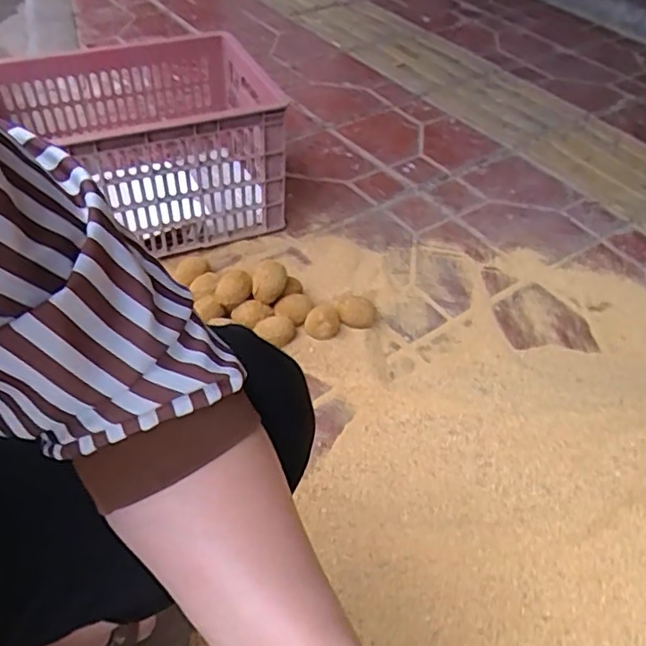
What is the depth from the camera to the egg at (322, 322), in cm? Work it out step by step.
Edge pixels: (303, 323), (340, 323)
Real size parallel to the image plane ≈ 5.8 cm
Size in pixels = 340 - 303 = 37 px
Focal length ≈ 590 px
Depth = focal length * real size / size in pixels = 590 * 5.8 / 37 = 92.5 cm
